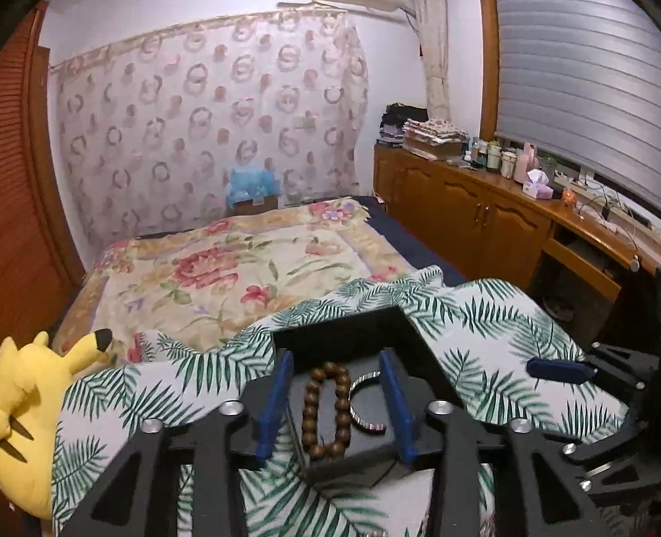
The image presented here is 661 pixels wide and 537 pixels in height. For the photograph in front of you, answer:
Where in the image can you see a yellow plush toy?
[28, 408]

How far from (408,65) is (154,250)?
7.282 feet

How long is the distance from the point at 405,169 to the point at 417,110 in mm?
509

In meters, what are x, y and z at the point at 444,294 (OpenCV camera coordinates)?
(0.160, 0.035, 0.362)

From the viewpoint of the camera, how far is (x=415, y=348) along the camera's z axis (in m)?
0.236

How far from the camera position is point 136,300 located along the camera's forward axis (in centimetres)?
78.6

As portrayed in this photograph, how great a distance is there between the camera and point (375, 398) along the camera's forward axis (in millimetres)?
234

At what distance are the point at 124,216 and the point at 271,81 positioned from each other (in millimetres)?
1401

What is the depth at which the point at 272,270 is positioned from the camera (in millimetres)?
940

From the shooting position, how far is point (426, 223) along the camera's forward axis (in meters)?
1.720

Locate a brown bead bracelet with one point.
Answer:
(326, 412)

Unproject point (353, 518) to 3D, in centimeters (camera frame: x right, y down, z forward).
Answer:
(1.6, 18.7, 14.2)

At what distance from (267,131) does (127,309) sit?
4.933 ft

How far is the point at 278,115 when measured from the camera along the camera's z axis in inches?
66.91

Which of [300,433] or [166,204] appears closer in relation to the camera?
[300,433]

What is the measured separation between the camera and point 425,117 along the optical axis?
174.6 centimetres

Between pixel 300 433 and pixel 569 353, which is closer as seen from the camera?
pixel 300 433

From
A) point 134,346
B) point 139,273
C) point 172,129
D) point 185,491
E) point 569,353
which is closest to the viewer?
point 185,491

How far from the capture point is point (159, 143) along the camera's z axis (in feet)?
4.762
